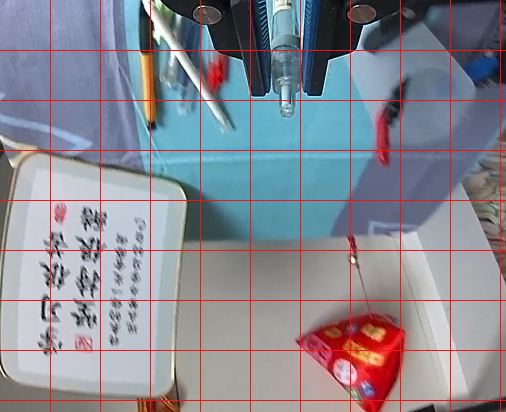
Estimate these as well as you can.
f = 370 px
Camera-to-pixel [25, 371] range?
Pixel [25, 371] sits about 292 mm away.
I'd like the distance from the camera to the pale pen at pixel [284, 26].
122 mm, roughly.
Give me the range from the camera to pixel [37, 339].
I'd say 304 mm.
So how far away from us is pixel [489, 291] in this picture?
About 711 mm.
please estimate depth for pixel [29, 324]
Maybe 303 mm.
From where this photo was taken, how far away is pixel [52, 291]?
320 mm or so.
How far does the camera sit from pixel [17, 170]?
Roughly 317 mm from the viewpoint.
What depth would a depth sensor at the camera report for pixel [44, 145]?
Maybe 327 mm.
